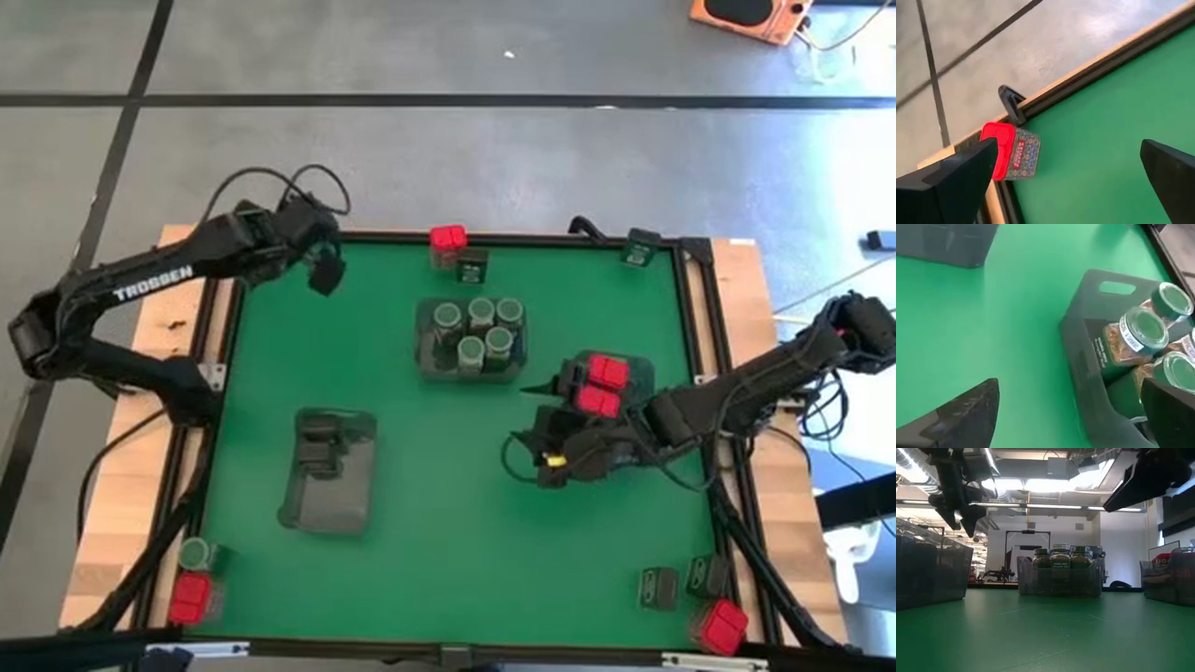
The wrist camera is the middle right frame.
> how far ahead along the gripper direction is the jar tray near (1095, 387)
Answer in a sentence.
The fingertips would come level with the jar tray near (1095, 387) after a forward move of 128 mm.
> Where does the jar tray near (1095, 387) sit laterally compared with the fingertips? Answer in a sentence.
Relative to the jaws, the side-to-side position of the jar tray near (1095, 387) is 41 mm to the right.
